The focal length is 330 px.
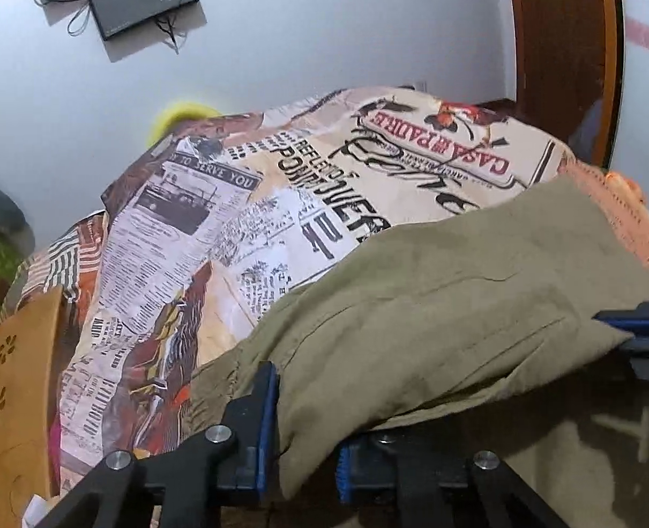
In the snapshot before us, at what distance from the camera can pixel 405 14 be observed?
1329 millimetres

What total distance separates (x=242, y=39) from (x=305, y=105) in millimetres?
829

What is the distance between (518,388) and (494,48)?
2464 mm

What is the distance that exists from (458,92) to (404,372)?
7.227 feet

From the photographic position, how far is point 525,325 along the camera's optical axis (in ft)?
0.274

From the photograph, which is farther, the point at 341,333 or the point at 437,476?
the point at 341,333

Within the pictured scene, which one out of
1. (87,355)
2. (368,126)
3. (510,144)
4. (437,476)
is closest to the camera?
(437,476)

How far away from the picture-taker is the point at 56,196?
1.074m

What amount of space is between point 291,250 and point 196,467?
266mm

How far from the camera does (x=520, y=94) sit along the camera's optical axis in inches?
70.24

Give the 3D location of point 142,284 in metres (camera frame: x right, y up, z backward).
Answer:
(-0.252, -0.025, -0.408)

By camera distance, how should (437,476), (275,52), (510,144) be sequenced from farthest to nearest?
(275,52), (510,144), (437,476)

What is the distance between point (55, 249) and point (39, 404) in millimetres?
554

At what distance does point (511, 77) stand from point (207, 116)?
2038 millimetres

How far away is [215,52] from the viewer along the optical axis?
1.112m

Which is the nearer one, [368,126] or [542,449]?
[542,449]

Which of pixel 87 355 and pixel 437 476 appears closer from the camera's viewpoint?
pixel 437 476

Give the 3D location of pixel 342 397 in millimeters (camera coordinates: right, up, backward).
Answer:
(5, -36, -84)

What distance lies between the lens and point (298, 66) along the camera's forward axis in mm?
1309

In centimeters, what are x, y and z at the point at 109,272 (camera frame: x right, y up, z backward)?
(-34.0, -0.8, -44.4)

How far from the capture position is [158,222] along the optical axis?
0.490m

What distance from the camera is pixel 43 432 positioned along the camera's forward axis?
28.1 cm

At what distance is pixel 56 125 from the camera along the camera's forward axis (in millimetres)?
926
